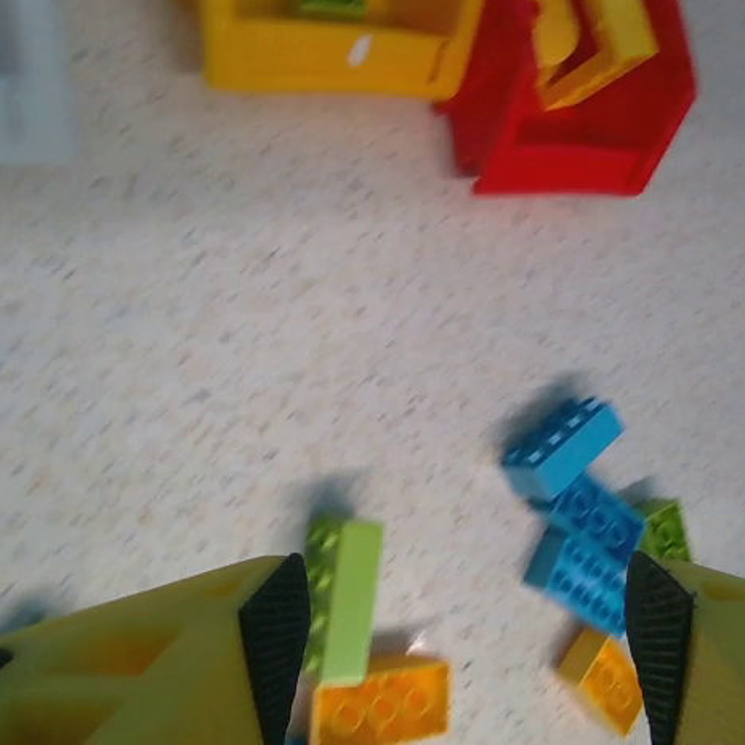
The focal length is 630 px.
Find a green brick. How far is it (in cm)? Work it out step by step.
Location: (343, 548)
Endpoints: (329, 682), (346, 520)
Apparent span = √((346 - 329)² + (682 - 520)²) = 163 px
Physical span ≈ 6.3 cm
Depth = focal length · physical span / apparent span = 630 · 6.3 / 163 = 24.3 cm
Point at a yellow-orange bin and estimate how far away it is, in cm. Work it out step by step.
Location: (407, 44)
Endpoints: (202, 38), (473, 38)
Apparent span = 473 - 202 = 271 px
Physical span ≈ 11.7 cm
Depth = focal length · physical span / apparent span = 630 · 11.7 / 271 = 27.2 cm
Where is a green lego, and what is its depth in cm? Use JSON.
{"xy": [334, 4], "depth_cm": 27.7}
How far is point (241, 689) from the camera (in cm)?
6.8
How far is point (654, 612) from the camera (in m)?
0.082
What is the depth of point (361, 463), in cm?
29.2
